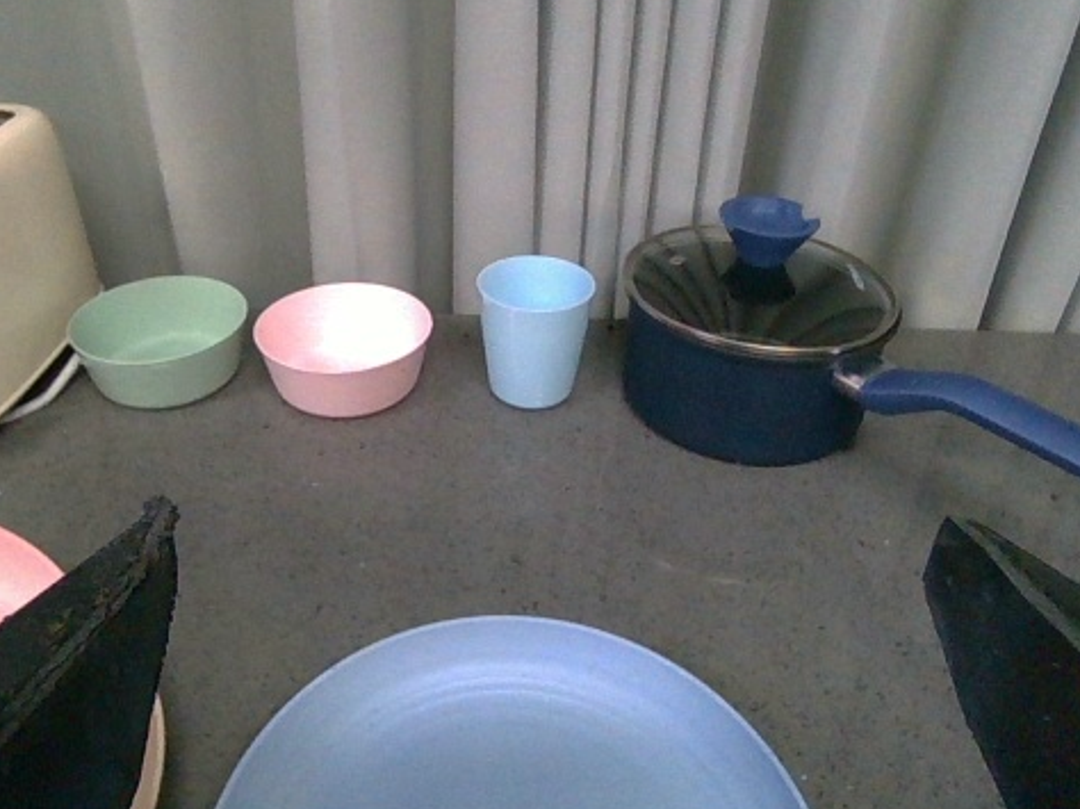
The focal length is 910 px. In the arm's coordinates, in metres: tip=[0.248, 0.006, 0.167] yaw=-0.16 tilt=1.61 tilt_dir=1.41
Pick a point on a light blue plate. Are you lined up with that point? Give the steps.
Light blue plate: at (516, 762)
Going straight down, the gripper lands: below the picture
Offset right in the picture ~ 0.003 m
Offset up in the picture ~ 0.171 m
Picture right, in the arm's axes = (cos(yaw), sin(yaw)) = (cos(-0.16), sin(-0.16)) = (0.987, -0.159)
Picture up, in the arm's axes = (-sin(yaw), cos(yaw)) = (0.159, 0.987)
Move = offset right * picture right + offset up * picture up = 0.003 * (0.987, -0.159) + 0.171 * (0.159, 0.987) = (0.030, 0.168) m
New position = tip + move = (0.248, 0.006) + (0.030, 0.168) = (0.278, 0.174) m
Length of the move = sqrt(0.030**2 + 0.168**2) = 0.171 m
Lined up (within 0.02 m)? 0.171 >= 0.02, so no
